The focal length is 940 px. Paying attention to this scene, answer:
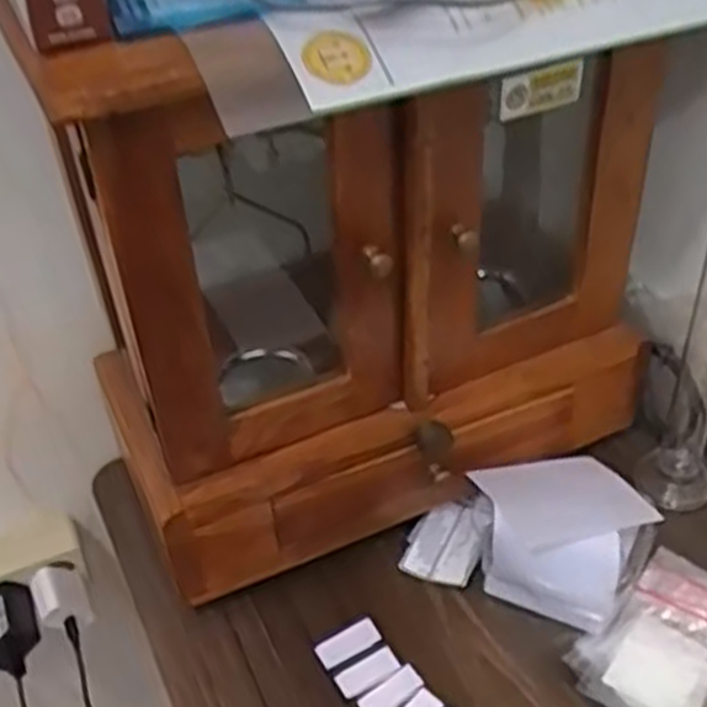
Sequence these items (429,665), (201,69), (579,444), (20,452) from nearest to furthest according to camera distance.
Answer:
(201,69), (429,665), (579,444), (20,452)

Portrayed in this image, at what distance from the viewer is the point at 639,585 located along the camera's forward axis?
2.123 ft

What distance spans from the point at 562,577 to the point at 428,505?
0.12 m

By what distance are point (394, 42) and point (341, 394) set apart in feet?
0.83

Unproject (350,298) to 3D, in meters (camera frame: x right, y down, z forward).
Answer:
(-0.002, -0.033, 0.573)

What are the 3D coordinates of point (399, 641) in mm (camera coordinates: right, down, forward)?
(31, 195, 636)

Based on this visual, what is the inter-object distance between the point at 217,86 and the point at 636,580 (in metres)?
0.44

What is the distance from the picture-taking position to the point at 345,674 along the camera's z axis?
24.52 inches

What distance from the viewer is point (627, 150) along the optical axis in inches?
23.55

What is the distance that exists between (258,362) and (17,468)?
10.98 inches

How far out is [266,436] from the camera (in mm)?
613

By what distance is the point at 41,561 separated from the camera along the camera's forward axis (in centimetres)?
77.7

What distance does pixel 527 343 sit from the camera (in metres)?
0.67

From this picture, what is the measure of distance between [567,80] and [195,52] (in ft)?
0.76

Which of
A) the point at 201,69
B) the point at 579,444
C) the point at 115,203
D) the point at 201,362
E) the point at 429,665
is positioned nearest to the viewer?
the point at 201,69

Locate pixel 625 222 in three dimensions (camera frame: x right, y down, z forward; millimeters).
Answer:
(185, -89, 640)

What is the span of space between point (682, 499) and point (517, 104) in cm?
36.1

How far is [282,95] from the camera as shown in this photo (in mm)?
418

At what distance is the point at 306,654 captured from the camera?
0.65 m

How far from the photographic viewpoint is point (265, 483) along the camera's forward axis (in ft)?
2.04

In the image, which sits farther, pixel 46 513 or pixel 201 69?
pixel 46 513

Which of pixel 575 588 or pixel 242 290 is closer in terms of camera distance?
pixel 575 588

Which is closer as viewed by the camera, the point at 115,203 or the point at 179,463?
the point at 115,203
